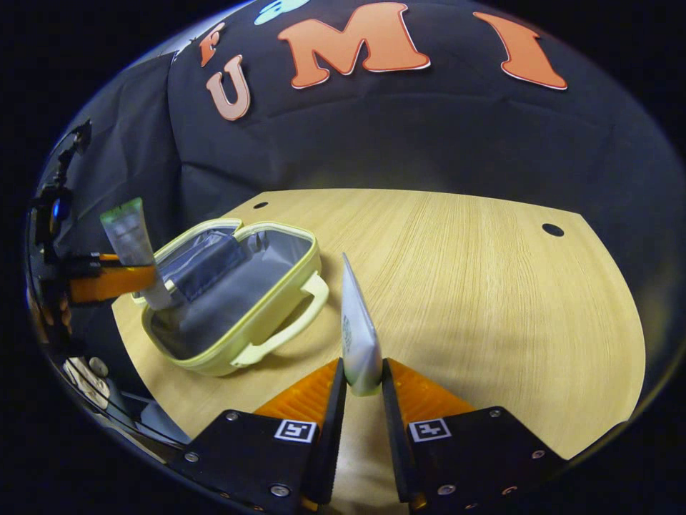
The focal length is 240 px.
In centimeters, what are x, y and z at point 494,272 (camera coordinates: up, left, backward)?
(-2.4, -22.4, -28.7)

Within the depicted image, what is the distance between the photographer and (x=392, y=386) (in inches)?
3.96

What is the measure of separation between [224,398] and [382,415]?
0.626 ft

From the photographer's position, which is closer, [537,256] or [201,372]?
[201,372]

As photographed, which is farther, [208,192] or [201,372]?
[208,192]

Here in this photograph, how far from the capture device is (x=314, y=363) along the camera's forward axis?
0.24 metres

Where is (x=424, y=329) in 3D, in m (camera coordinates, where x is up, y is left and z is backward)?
(-0.095, -0.094, -0.244)

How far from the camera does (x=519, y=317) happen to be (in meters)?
0.21

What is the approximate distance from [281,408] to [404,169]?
1.929ft

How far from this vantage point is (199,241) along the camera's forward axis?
0.50 meters

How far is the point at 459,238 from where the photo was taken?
373 millimetres

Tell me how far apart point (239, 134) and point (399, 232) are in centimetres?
70.2

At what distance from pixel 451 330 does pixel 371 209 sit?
0.37 meters

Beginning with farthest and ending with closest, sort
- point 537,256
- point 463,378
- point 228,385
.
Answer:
point 537,256 > point 228,385 > point 463,378

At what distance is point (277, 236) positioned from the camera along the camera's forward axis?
40.0 centimetres

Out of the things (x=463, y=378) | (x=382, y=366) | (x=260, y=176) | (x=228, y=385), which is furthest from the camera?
(x=260, y=176)

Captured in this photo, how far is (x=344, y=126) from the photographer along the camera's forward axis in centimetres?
50.1

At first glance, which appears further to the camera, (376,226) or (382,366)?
(376,226)

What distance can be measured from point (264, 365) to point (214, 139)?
0.96 meters

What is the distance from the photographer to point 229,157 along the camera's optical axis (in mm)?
768

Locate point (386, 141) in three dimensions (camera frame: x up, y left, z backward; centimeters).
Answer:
(32.4, -10.0, -49.0)

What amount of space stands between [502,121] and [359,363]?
21.33 inches

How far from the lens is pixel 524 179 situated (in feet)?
1.23
